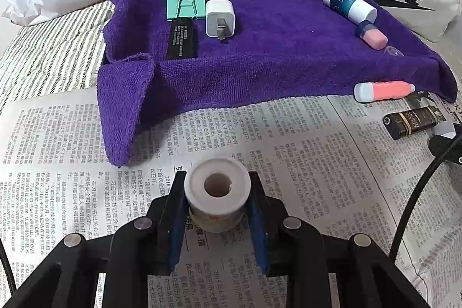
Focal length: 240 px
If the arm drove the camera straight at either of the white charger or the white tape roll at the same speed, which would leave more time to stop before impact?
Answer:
the white charger
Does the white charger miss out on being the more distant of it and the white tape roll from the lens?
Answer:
no
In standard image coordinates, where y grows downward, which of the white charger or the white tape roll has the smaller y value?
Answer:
the white charger
